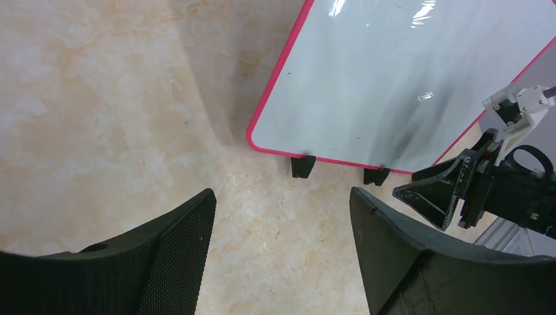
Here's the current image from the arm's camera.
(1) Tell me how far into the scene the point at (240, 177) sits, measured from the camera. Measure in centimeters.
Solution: ~34.7 cm
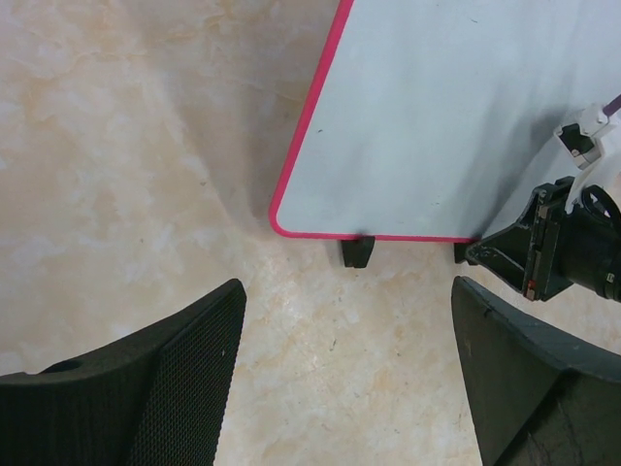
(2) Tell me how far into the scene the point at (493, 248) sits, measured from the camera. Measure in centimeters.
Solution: ~39.3 cm
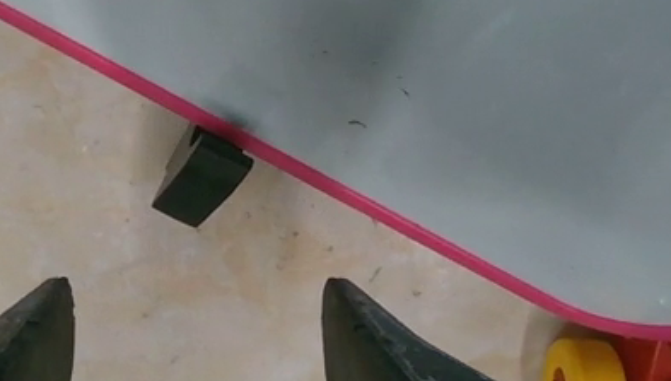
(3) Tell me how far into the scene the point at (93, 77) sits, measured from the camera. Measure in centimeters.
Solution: ~19.0 cm
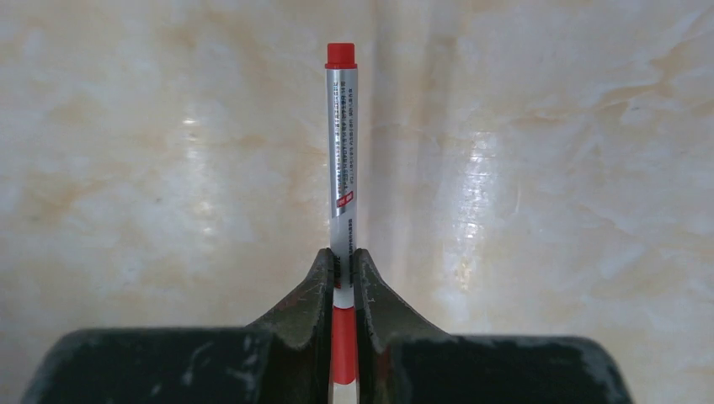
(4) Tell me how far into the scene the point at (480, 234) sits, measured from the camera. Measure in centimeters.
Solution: ~18.9 cm
